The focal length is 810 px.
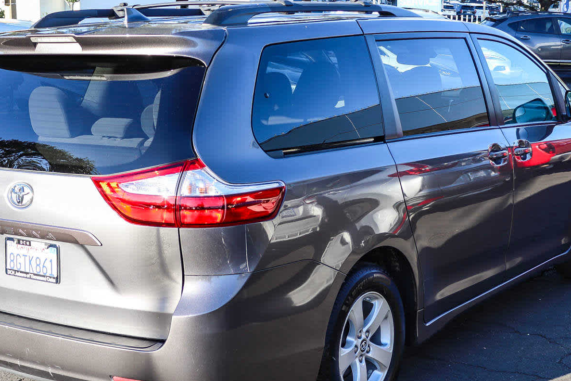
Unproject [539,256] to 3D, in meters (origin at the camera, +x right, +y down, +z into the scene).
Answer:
(1.55, 0.40, 4.98)

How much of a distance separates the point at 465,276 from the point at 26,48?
96.0 inches

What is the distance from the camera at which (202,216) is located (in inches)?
111

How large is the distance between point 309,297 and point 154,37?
1143 millimetres

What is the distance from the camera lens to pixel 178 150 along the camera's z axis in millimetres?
2865

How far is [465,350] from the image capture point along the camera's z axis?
452 cm

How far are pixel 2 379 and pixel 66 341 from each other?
4.30 feet

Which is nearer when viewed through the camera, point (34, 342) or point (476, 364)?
point (34, 342)

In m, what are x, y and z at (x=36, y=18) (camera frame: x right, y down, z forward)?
(-14.65, -10.14, 47.44)

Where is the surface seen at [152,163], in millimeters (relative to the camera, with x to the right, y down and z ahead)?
(-471, -95, 2861)

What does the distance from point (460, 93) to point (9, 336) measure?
2.59 meters

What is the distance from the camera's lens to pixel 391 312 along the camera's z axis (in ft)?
12.2

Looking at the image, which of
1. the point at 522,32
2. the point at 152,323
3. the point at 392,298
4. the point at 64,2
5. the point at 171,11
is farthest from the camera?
the point at 64,2

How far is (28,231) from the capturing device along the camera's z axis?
3.04 meters

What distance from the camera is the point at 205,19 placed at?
3.41m

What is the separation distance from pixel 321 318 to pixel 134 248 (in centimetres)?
81

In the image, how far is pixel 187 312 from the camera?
283cm

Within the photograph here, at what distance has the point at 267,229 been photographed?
2940mm

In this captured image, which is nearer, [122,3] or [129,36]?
[129,36]

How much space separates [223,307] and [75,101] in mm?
1009

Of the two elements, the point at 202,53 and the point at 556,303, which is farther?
the point at 556,303

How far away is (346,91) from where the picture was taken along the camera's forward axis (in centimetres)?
356

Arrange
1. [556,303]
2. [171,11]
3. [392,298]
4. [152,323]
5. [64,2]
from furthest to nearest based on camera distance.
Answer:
[64,2] → [556,303] → [171,11] → [392,298] → [152,323]
